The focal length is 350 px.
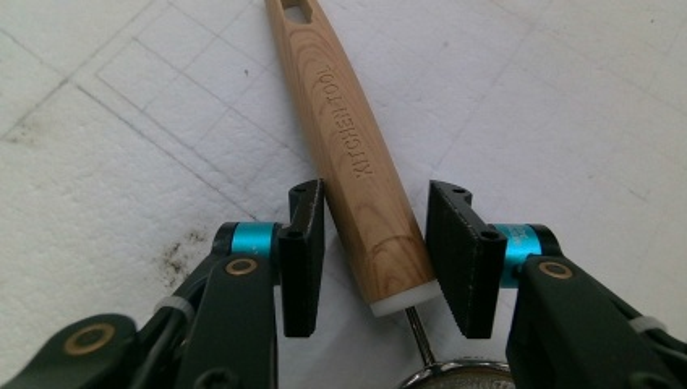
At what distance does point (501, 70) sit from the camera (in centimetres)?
13.3

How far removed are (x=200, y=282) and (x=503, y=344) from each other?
0.085 m

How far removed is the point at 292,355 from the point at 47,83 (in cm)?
12.6

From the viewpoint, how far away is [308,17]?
12.7 centimetres

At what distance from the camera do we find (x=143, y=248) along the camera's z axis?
110 mm

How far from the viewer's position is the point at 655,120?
131mm

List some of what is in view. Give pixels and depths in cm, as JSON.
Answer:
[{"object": "light wooden utensil handle", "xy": [345, 136], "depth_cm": 9.4}]

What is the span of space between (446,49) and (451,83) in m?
0.015

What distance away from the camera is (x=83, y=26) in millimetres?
130

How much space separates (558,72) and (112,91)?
0.165 m

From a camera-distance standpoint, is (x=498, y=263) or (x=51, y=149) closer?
(x=498, y=263)

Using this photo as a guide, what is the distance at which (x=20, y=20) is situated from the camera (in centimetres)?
12.9

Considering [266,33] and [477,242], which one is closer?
[477,242]

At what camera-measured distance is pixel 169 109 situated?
0.123 meters

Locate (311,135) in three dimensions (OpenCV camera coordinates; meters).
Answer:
(-0.009, -0.017, 0.101)

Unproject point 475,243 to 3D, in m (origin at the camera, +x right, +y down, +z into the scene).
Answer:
(0.026, 0.010, 0.070)

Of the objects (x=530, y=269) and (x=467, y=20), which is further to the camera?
(x=467, y=20)

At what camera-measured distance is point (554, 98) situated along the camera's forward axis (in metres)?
0.131
